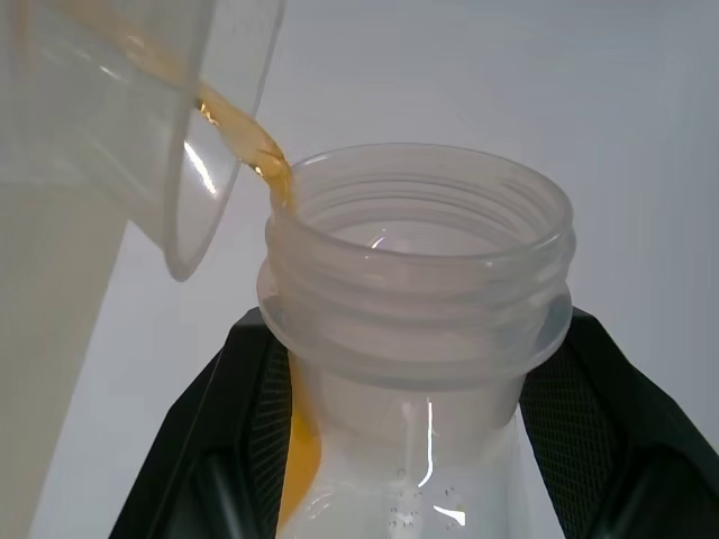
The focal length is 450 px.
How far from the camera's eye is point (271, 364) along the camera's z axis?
69 mm

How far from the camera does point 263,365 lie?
68 millimetres

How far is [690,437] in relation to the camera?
0.204 ft

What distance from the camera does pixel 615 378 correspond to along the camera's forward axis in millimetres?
66

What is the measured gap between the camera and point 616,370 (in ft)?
0.221

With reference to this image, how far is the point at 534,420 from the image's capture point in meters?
0.079

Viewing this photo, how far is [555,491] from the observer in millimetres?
75
